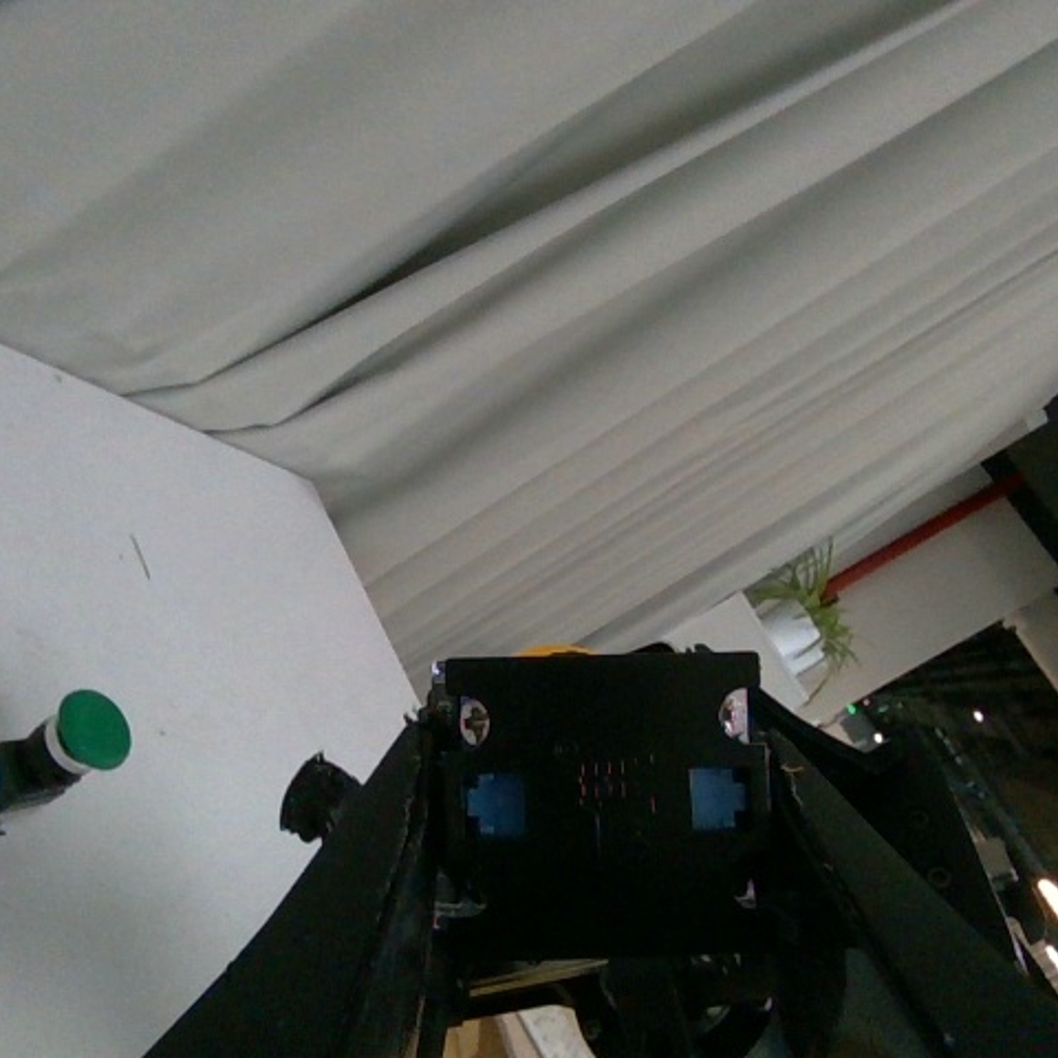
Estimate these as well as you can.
(1) the cap at pixel (93,732) how wide
Report lengths in mm. Number only.
Solution: 31
